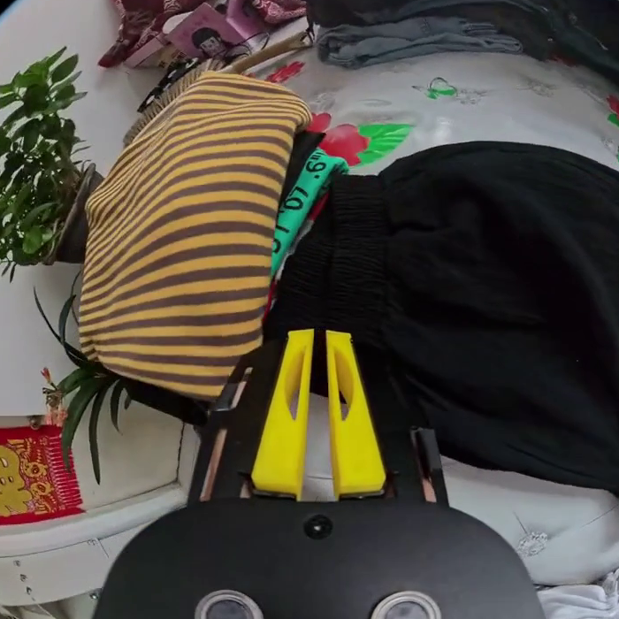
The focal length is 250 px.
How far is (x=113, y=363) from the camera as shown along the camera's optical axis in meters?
0.234

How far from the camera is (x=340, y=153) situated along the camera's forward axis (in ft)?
0.922

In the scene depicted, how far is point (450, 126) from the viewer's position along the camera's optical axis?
0.222 metres

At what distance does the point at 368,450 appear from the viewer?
0.065 m

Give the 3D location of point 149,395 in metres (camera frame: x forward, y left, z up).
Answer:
(0.269, 0.206, -0.105)

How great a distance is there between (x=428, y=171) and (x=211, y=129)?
0.195 metres

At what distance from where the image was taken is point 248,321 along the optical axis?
179 mm

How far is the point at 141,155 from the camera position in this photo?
217 millimetres

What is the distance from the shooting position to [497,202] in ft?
0.501

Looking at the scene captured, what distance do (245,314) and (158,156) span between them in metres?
0.185

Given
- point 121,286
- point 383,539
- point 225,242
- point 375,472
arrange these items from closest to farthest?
point 383,539 < point 375,472 < point 225,242 < point 121,286

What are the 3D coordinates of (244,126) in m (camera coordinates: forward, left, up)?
(0.180, 0.057, 0.157)

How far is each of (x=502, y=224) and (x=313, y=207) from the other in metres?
0.185

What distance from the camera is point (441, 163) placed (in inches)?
7.45

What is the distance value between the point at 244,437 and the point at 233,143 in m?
0.209

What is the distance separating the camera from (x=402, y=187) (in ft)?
0.673

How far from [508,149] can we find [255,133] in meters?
0.233

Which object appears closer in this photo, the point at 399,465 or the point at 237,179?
the point at 399,465

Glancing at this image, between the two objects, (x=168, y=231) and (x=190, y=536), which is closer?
(x=190, y=536)

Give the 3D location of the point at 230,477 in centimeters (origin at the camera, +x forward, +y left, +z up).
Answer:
(5.7, 2.3, -4.6)

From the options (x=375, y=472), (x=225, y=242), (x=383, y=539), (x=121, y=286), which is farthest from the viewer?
(x=121, y=286)

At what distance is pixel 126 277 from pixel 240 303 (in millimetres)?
150

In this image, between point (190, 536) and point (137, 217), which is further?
point (137, 217)
